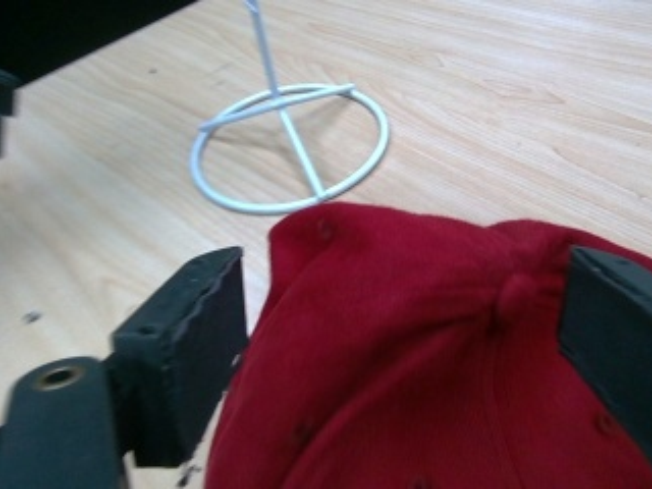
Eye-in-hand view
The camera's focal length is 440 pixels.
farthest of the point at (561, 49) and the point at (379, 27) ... point at (379, 27)
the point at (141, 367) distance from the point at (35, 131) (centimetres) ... 39.1
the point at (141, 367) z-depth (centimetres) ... 6.5
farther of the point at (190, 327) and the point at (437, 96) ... point at (437, 96)
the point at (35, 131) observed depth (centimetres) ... 37.8
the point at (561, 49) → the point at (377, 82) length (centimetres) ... 14.8
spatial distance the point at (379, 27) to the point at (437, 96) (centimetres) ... 12.9
